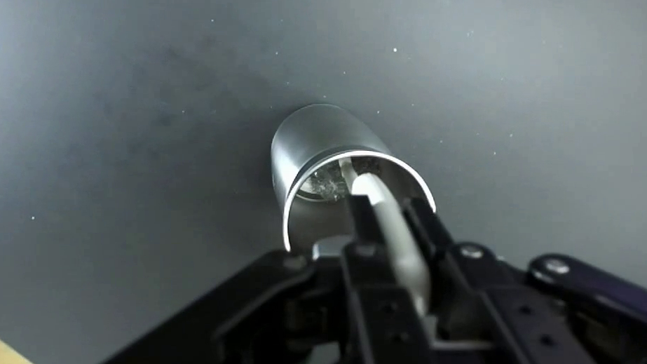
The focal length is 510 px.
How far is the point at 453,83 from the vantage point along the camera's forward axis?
502 millimetres

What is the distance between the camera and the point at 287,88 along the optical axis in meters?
0.487

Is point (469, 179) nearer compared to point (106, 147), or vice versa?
point (106, 147)

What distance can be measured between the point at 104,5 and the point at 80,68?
0.201ft

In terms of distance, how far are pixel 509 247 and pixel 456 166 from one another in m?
0.107

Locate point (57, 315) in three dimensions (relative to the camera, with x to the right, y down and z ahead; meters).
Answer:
(-0.274, 0.138, 0.518)

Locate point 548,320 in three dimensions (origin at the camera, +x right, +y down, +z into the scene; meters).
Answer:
(0.041, 0.025, 0.097)

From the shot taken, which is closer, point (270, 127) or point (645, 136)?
point (270, 127)

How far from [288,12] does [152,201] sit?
22.5 cm

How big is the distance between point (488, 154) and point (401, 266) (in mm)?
414

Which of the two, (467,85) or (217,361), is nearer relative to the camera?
(217,361)

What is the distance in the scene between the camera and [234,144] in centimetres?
49.5

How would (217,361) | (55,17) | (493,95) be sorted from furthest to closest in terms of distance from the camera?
(493,95) > (55,17) > (217,361)

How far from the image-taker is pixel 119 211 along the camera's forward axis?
1.637ft

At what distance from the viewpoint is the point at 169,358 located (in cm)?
8.8

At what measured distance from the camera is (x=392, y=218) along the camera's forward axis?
15.9cm

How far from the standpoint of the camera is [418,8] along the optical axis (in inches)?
18.96

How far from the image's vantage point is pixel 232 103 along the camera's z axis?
48.5 cm

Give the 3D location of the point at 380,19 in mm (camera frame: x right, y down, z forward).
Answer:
(52, -152, 480)

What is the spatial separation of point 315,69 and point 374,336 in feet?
1.370

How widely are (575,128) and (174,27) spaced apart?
15.81 inches

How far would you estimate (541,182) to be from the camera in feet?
1.757

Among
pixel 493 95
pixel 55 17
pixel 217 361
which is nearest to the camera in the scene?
pixel 217 361
